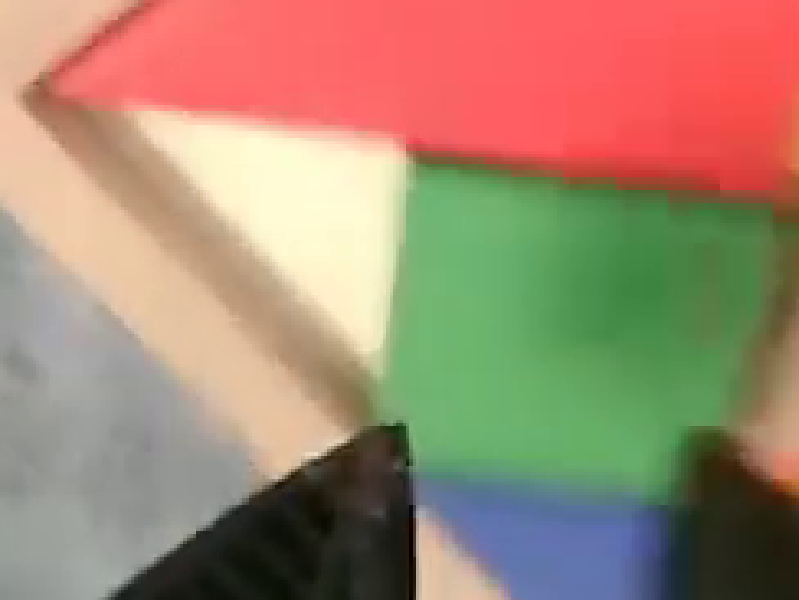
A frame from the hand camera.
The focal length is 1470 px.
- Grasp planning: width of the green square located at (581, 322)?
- 37 millimeters
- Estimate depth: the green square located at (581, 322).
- 149 millimeters
